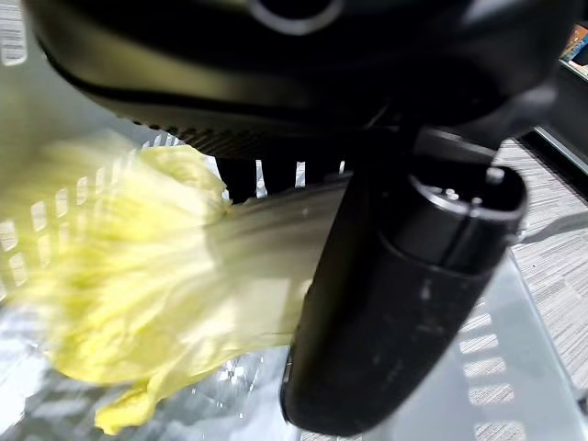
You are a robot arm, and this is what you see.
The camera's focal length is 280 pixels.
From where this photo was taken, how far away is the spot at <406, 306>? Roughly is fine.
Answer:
It's roughly 0.05 meters from the lens.
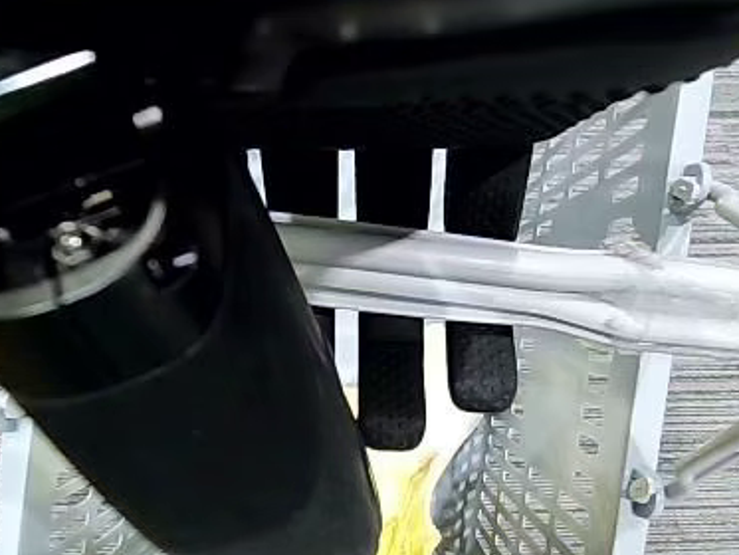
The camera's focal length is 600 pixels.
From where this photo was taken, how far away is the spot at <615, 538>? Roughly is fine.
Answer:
It's roughly 0.28 meters from the lens.
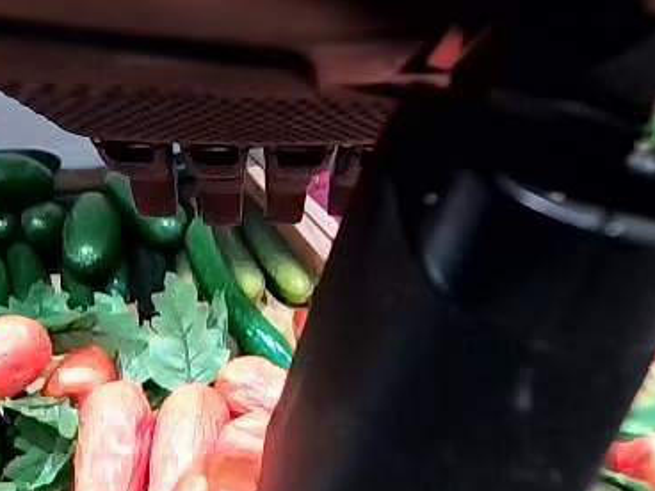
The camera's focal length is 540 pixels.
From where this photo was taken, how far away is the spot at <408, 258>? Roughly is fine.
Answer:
It's roughly 0.05 meters from the lens.
